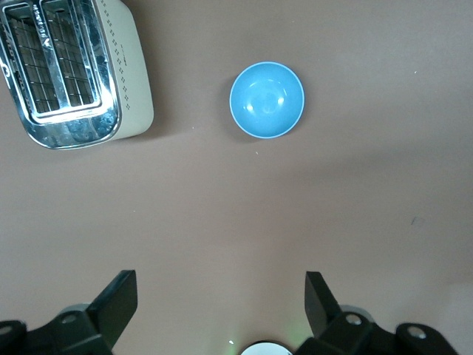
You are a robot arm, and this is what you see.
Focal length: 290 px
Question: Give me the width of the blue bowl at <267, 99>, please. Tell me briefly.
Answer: roughly 0.138 m

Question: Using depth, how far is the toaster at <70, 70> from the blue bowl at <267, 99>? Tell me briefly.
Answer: Around 0.331 m.

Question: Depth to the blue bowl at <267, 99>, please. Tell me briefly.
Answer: Roughly 0.554 m.

